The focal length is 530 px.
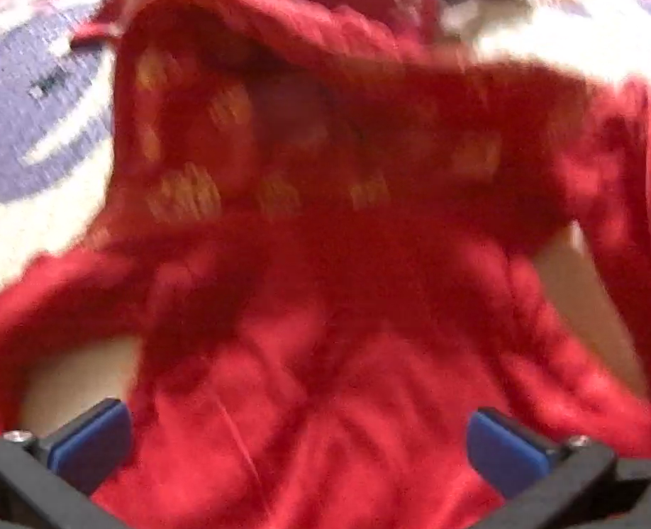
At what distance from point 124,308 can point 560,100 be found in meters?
0.260

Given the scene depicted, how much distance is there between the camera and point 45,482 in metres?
0.073

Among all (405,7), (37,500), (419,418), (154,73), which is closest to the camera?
(37,500)

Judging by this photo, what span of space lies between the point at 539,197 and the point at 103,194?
0.287 meters

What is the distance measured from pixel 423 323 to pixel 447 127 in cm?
12.3

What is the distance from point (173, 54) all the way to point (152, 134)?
0.181ft

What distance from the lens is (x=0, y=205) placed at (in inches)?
14.20

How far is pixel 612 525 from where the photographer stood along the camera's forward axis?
0.062 meters

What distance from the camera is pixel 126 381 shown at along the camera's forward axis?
0.251m

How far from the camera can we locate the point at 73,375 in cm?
25.5

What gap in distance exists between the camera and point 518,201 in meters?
0.283

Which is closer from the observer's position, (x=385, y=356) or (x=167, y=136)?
(x=385, y=356)

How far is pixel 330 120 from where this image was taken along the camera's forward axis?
13.17 inches

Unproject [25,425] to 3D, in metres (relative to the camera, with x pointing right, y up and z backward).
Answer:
(-0.158, -0.084, -0.237)

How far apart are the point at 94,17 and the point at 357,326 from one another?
540 mm

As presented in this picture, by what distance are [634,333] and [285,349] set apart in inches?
6.58

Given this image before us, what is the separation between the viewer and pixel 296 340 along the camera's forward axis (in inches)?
9.22

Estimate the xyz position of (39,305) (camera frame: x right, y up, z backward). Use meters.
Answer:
(-0.147, -0.020, -0.243)

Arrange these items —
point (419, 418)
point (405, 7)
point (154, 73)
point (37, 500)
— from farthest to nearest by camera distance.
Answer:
point (405, 7)
point (154, 73)
point (419, 418)
point (37, 500)

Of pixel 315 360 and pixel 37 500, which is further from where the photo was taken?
pixel 315 360

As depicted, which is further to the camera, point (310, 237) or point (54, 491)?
point (310, 237)

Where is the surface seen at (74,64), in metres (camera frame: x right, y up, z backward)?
(-0.272, 0.223, -0.504)

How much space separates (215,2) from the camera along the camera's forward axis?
0.289 m
